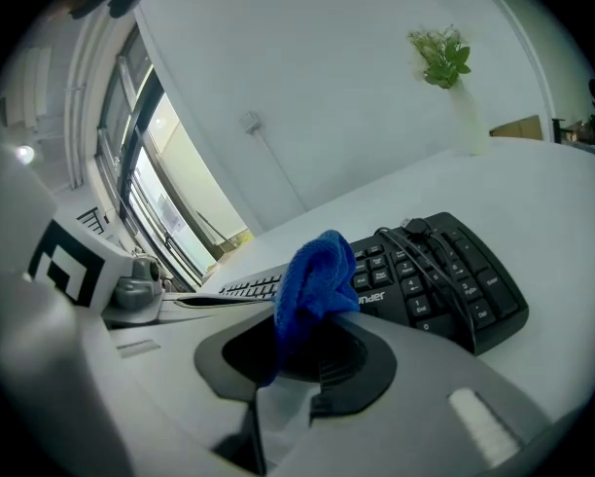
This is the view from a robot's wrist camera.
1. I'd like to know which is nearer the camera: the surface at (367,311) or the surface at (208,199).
surface at (367,311)
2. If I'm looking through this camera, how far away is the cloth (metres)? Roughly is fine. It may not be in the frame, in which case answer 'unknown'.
0.08
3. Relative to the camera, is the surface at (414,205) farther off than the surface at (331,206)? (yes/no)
no
